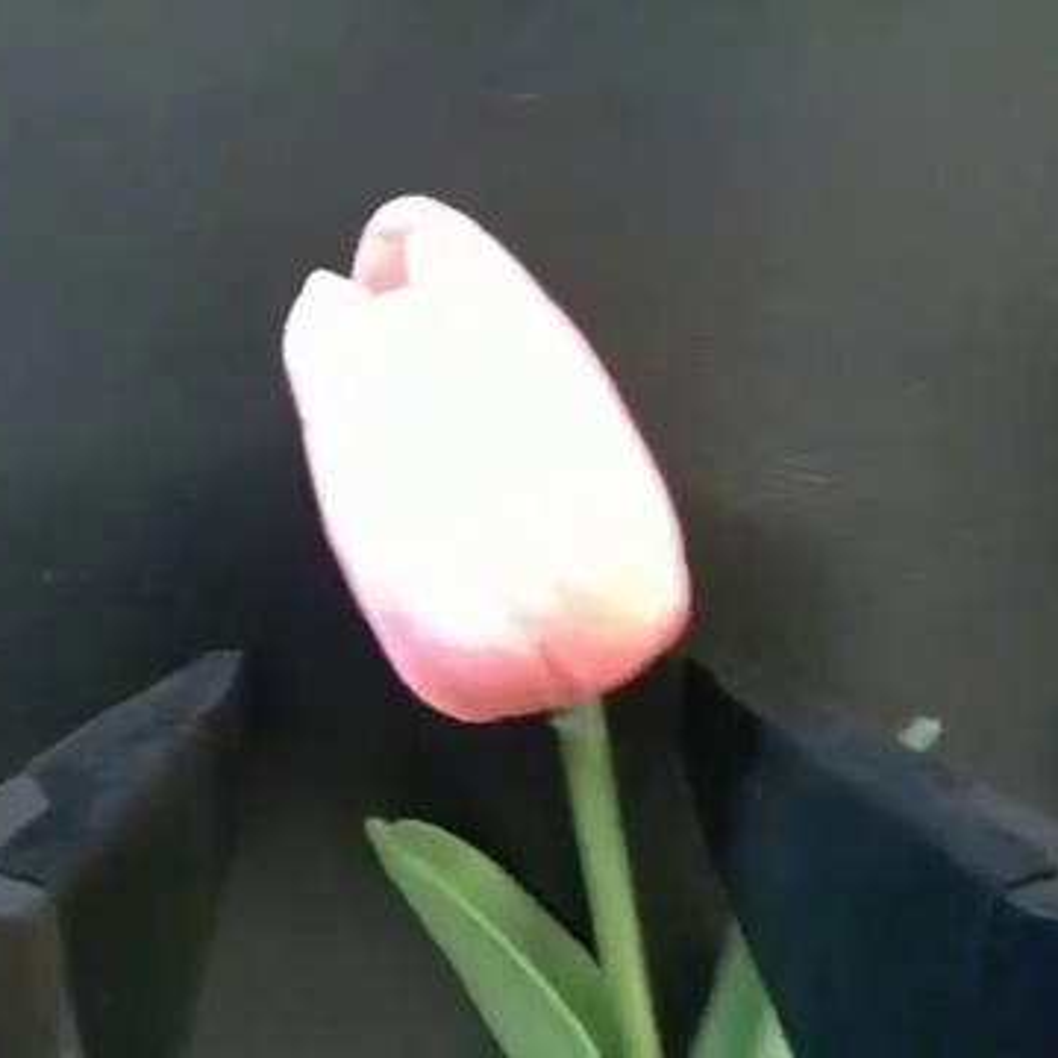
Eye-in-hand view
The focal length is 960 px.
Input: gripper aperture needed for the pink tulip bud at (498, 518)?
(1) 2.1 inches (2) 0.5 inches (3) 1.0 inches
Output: (3) 1.0 inches
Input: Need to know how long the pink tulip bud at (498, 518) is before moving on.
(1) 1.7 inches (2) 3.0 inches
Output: (1) 1.7 inches
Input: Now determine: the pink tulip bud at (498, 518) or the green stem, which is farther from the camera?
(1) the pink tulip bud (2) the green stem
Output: (2) the green stem
